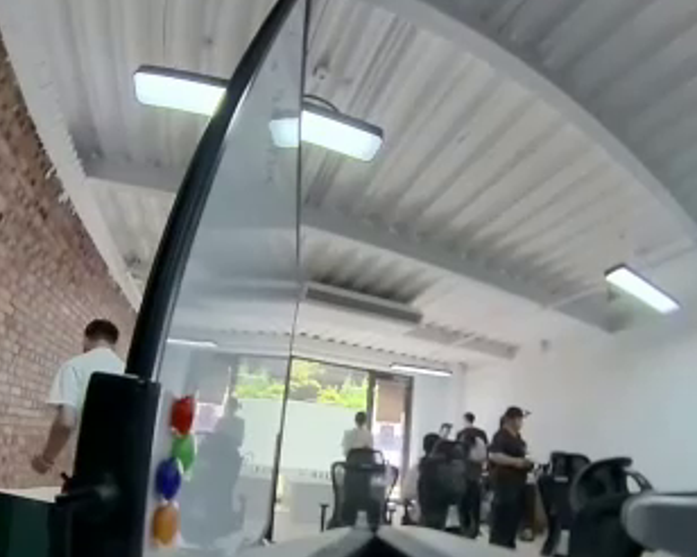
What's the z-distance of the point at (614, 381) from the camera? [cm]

293.3 centimeters

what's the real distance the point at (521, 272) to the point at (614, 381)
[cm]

165.3 centimeters

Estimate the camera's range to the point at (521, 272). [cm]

288.7 centimeters

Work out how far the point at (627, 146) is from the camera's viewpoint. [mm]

1421 millimeters

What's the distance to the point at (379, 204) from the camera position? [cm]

239.2 centimeters

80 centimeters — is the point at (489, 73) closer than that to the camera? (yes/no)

no

